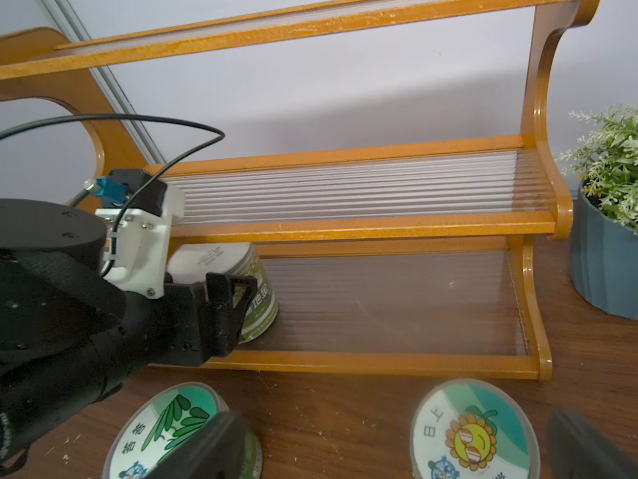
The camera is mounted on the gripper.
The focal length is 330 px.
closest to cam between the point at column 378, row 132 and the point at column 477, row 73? the point at column 477, row 73
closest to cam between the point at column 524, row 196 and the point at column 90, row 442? the point at column 524, row 196
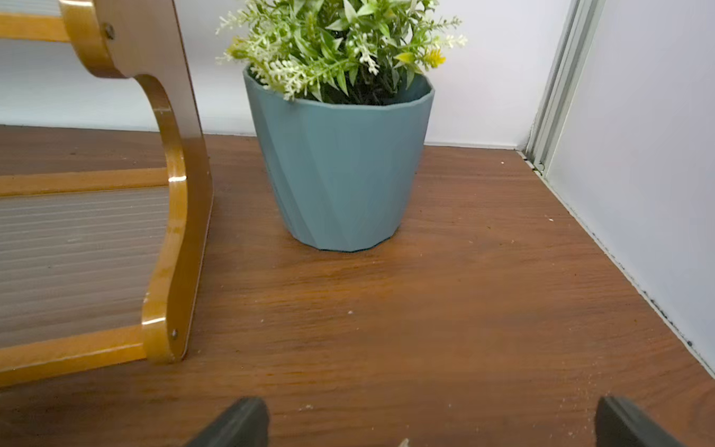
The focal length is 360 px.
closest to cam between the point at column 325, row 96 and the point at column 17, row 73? the point at column 325, row 96
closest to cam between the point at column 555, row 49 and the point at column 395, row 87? the point at column 395, row 87
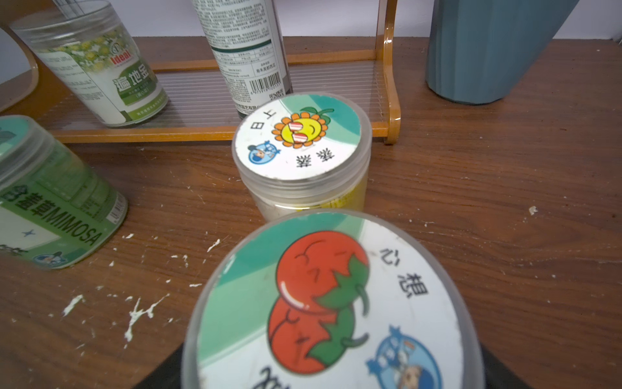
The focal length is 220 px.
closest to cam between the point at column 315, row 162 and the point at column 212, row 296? the point at column 212, row 296
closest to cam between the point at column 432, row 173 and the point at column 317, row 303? the point at column 317, row 303
